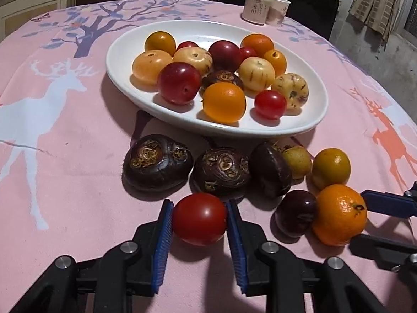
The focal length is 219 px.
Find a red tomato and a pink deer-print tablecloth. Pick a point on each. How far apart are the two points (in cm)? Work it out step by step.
Red tomato: at (199, 219), depth ≈ 11.0 cm
Pink deer-print tablecloth: at (24, 167), depth ≈ 13.5 cm
Difference across the image ≈ 14.3 cm
Depth difference = 13.5 - 11.0 = 2.5 cm
Distance = √(difference across the image² + depth difference²) = √(14.3² + 2.5²) = 14.5 cm
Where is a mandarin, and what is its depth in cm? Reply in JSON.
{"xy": [339, 214], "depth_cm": 11.7}
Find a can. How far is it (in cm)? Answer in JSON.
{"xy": [255, 7], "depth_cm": 46.1}
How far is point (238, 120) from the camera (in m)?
0.199
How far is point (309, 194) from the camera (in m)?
0.131
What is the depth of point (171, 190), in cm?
15.0
